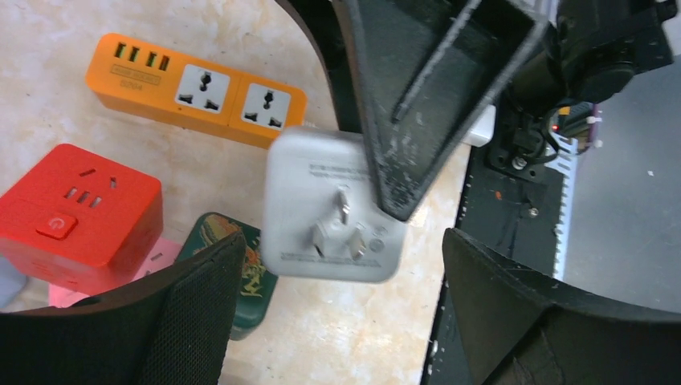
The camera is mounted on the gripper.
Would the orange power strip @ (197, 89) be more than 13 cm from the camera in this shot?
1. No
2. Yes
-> 2
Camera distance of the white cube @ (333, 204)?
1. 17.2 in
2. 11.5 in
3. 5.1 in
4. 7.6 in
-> 3
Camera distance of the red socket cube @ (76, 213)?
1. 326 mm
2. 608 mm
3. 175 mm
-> 3
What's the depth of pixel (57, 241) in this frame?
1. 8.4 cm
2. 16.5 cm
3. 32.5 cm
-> 2
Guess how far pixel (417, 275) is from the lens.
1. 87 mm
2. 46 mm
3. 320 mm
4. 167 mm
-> 3
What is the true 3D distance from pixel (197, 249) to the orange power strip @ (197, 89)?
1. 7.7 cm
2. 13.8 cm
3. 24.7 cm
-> 2
